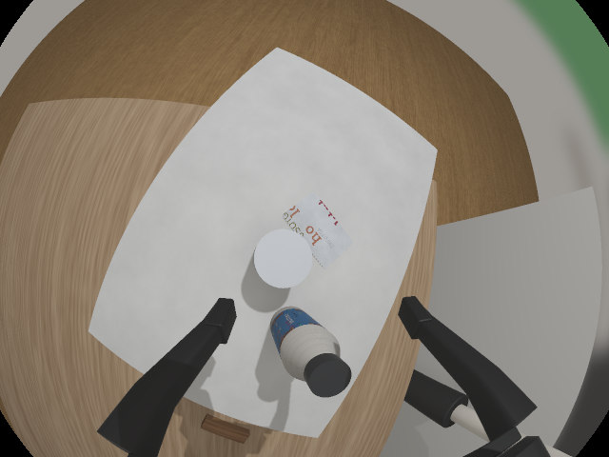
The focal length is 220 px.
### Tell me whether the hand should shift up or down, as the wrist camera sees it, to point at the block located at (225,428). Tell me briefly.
It has to go down to point at the block located at (225,428).

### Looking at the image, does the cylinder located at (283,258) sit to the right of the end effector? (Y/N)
N

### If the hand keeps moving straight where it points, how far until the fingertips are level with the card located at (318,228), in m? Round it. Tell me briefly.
0.18 meters.

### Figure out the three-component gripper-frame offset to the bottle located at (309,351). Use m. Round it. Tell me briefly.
The bottle located at (309,351) is 0.00 meters to the left, 0.06 meters down and 0.02 meters forward.

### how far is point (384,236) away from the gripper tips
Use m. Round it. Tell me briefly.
It's 0.23 meters.

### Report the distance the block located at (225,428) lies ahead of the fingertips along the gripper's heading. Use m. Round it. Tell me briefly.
The block located at (225,428) is 0.02 meters ahead.

